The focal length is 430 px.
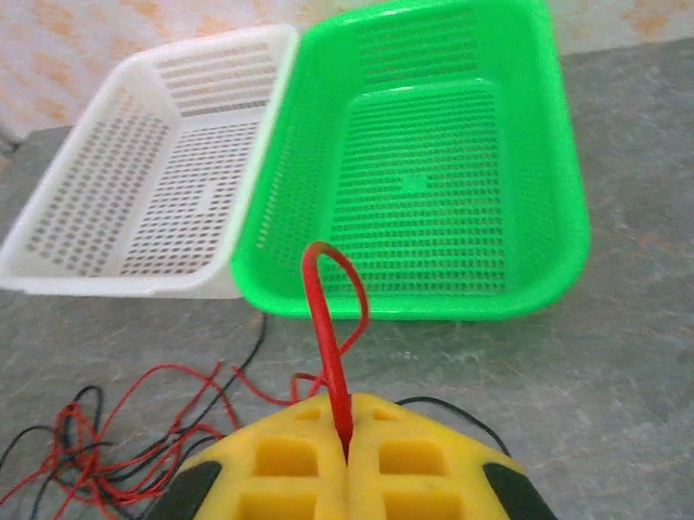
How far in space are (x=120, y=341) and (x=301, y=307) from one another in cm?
26.7

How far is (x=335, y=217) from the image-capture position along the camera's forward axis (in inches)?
17.82

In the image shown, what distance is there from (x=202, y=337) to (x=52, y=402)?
17.4 cm

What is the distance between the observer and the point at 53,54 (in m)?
0.597

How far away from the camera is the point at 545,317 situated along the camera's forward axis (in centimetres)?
34.9

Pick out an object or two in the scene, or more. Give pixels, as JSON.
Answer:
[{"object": "red cable", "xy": [325, 325]}]

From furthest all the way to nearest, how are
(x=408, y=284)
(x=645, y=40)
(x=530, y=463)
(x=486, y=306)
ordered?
1. (x=645, y=40)
2. (x=408, y=284)
3. (x=530, y=463)
4. (x=486, y=306)

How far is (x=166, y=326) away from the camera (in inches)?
17.57

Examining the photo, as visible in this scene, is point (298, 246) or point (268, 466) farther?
point (298, 246)

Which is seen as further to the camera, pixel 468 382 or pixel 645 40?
pixel 645 40

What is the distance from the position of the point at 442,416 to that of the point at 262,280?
0.179 metres

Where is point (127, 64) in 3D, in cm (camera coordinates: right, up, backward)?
(-29.1, 25.0, -54.5)

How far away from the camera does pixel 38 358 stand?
1.544 ft

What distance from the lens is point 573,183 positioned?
0.961ft

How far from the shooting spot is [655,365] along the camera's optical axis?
1.018ft

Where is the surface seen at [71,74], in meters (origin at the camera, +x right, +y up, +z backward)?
(-0.417, 0.271, -0.624)

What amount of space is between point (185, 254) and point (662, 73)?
552 millimetres

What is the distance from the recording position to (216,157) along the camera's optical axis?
555 mm
